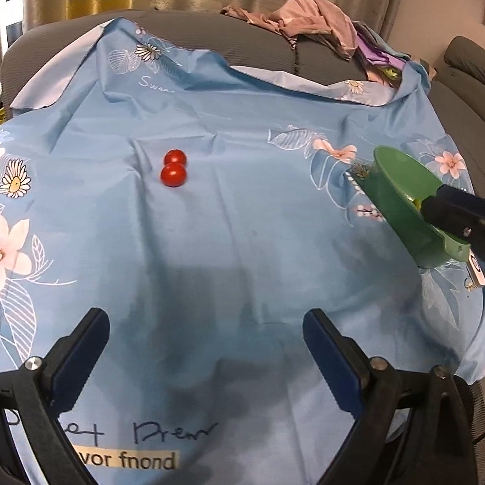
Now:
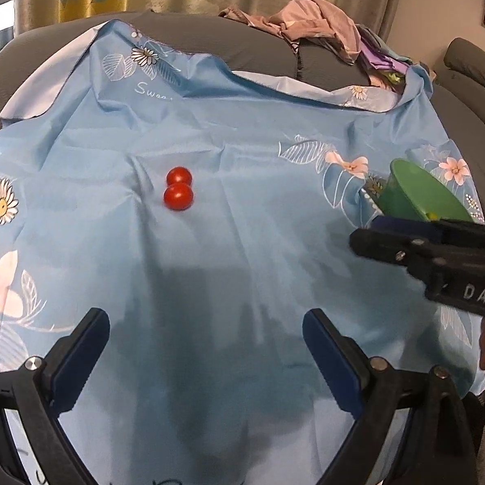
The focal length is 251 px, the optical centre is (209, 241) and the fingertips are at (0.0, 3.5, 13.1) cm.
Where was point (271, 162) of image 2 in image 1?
[261, 148]
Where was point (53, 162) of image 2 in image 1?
[62, 146]
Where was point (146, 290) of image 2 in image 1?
[141, 252]
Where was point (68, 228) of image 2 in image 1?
[75, 200]
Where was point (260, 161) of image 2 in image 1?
[251, 146]
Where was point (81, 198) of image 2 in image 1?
[86, 175]
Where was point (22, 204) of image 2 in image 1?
[34, 181]
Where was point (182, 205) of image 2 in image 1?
[176, 182]
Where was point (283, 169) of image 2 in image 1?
[272, 154]
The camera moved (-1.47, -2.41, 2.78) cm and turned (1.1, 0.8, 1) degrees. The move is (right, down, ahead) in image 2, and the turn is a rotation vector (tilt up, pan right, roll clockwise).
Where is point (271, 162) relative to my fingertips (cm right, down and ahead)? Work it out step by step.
In image 1: (261, 148)
Lens distortion: small
Corrected for the turn = (261, 148) rotated by (-1.1, -0.8, -1) degrees = (255, 153)
Parallax in x = 255 - 271 = -16 px
Pixels from centre = 255 - 209 = 46 px
Depth = (focal length * move right - pixels from centre * move ahead) / parallax = (251 * (-1.47) - 46 * 2.78) / (-16) = (-368.97 - 127.88) / (-16) = -496.85 / (-16) = 31.1 cm
Right of the camera: about 8.2 cm
Down from the camera: about -10.4 cm
Offset = (right, down, depth) - fingertips = (8.2, -10.4, 31.1) - (0.0, 3.5, 13.1) = (8.2, -13.9, 18.0) cm
Between the fingers? no
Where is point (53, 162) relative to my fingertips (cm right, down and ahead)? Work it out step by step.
In image 1: (62, 146)
Lens distortion: too large to triangulate
Estimated depth: about 25.9 cm
Right of the camera: about -19.6 cm
Down from the camera: about -10.0 cm
Offset = (right, down, depth) - fingertips = (-19.6, -10.0, 25.9) - (0.0, 3.5, 13.1) = (-19.6, -13.5, 12.8) cm
Between the fingers? no
